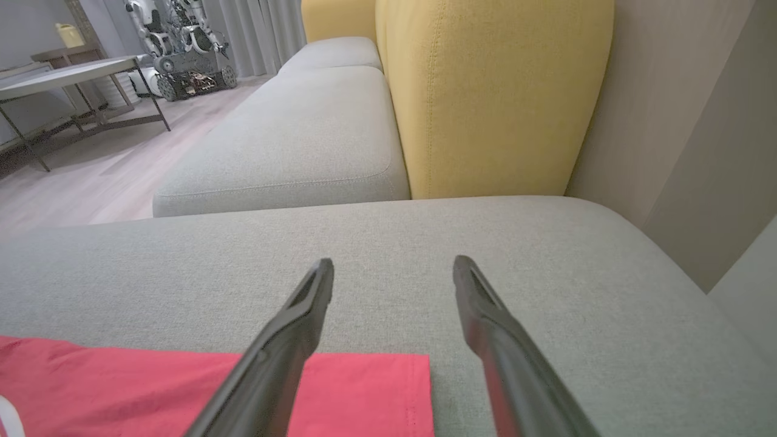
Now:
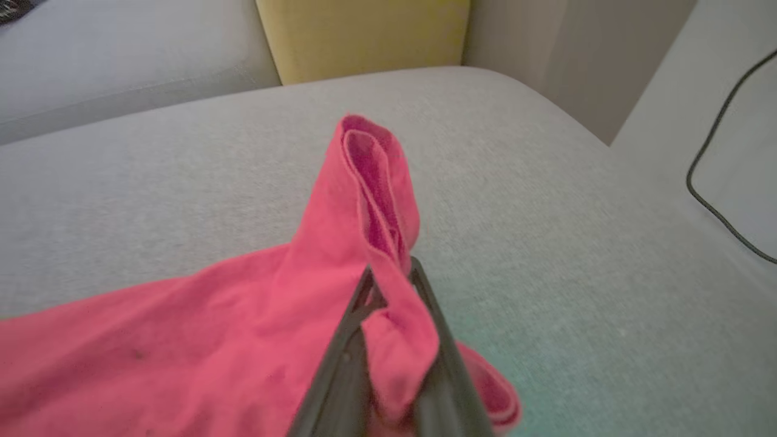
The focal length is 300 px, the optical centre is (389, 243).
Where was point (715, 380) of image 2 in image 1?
out of view
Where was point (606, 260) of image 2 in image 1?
[685, 413]
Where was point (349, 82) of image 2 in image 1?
[473, 207]
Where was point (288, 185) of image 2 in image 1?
[429, 295]
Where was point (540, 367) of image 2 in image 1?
out of view
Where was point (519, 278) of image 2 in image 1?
[605, 412]
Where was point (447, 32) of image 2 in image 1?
[558, 162]
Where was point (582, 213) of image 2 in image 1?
[669, 366]
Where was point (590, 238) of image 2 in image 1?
[674, 391]
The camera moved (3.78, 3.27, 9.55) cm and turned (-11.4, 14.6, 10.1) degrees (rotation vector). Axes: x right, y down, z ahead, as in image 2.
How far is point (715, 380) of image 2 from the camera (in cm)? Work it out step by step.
Match in image 1: out of view, so can't triangulate
Estimated depth ~ 14.8 cm
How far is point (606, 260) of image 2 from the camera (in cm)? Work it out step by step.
Match in image 1: (685, 413)
Lens distortion: too large to triangulate
Estimated depth ~ 18.6 cm
